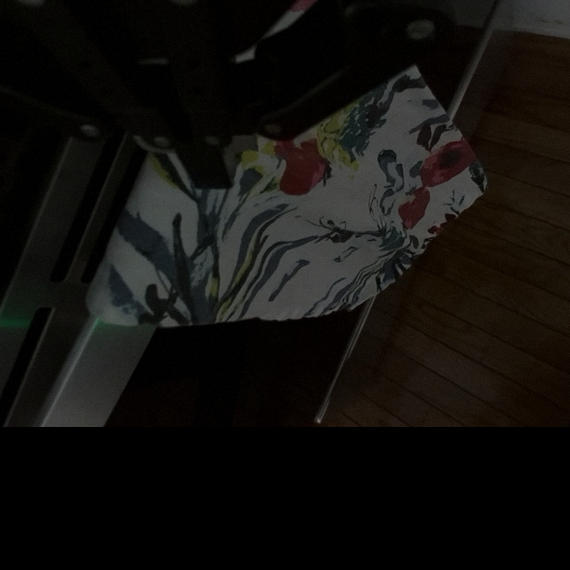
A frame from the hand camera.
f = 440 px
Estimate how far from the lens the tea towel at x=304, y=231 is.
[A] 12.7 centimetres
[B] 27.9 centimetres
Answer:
B
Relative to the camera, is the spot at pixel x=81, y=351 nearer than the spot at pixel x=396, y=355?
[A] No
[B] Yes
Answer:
B
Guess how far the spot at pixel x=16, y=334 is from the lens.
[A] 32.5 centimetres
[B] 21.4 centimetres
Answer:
B
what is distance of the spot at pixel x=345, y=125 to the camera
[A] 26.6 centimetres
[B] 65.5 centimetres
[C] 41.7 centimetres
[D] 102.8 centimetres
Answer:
A
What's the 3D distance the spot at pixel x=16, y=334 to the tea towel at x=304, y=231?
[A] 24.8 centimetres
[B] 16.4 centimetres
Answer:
B
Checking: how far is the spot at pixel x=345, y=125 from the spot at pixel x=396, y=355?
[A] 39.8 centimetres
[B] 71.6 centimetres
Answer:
B
